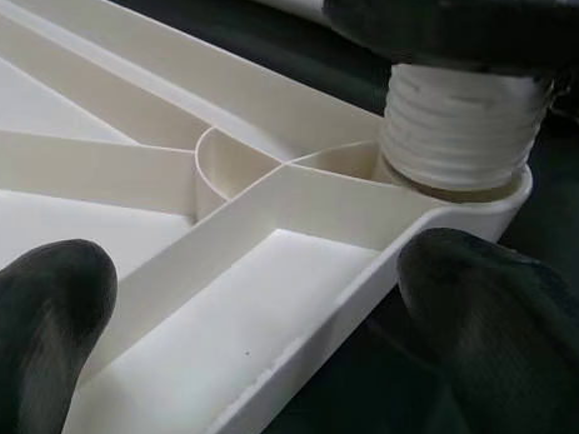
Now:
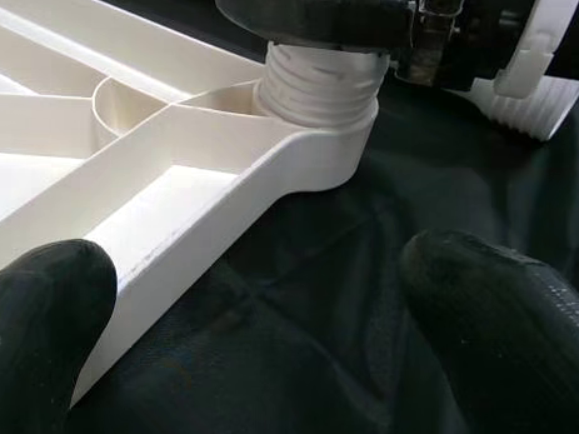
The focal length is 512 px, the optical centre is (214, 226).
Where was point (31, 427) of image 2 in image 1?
on the gripper
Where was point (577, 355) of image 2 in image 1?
on the gripper
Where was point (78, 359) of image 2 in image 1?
on the gripper
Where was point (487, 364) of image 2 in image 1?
on the gripper
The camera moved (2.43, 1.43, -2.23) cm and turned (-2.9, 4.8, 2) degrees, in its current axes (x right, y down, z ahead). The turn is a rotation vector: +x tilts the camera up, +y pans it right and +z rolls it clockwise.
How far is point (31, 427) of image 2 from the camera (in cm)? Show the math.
Same point in image 1: it moves with the camera, so can't triangulate
Depth ≈ 6.6 cm
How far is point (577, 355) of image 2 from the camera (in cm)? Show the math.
Same point in image 1: it moves with the camera, so can't triangulate
Depth ≈ 6.1 cm
